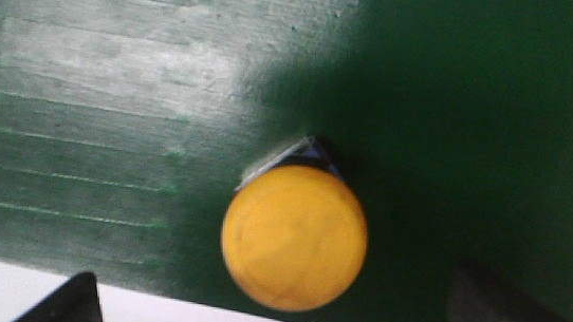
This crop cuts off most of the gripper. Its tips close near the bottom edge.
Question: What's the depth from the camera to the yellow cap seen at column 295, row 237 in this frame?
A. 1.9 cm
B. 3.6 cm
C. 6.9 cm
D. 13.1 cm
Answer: D

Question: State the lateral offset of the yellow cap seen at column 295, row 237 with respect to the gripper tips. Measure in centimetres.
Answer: 0.3 cm to the right

